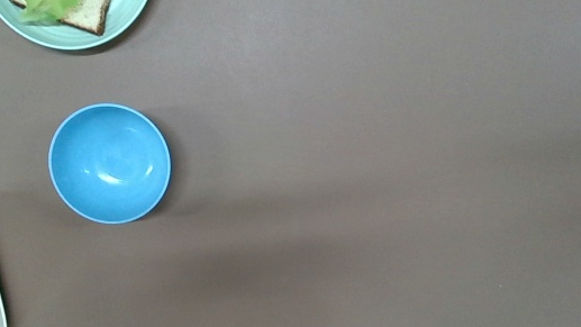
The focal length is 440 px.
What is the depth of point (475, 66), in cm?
51.4
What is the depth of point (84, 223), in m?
0.55
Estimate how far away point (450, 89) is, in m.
0.52
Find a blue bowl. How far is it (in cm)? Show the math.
Location: (110, 160)
Edges: (48, 163), (170, 163)
Apparent size = 170 - 48 = 122 px
Real size ≈ 13.3 cm
Depth = focal length * real size / apparent size = 440 * 13.3 / 122 = 48.0 cm
